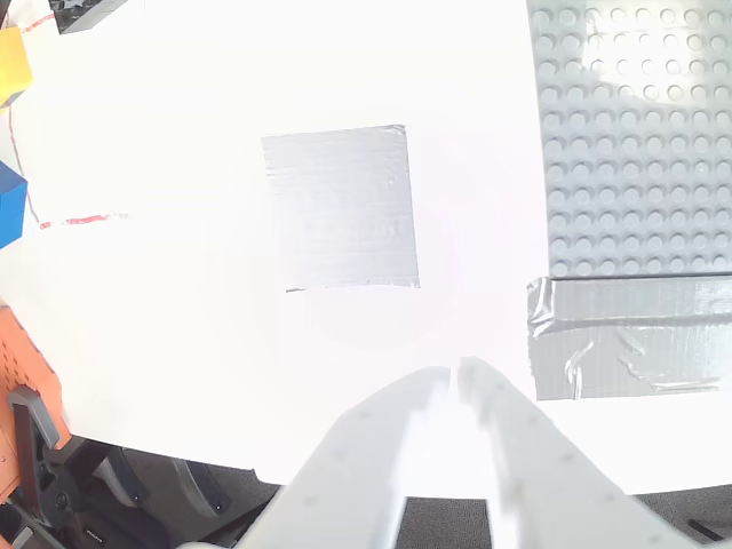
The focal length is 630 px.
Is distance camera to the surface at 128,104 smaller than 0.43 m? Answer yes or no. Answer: Yes.
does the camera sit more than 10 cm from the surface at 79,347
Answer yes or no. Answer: Yes.
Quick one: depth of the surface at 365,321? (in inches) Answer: 9.0 in, roughly.
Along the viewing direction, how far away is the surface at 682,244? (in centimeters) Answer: Somewhere near 18.7 cm.
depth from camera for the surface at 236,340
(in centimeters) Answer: I'd say 24.5 cm.
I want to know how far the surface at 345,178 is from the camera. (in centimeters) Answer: Roughly 20.9 cm.
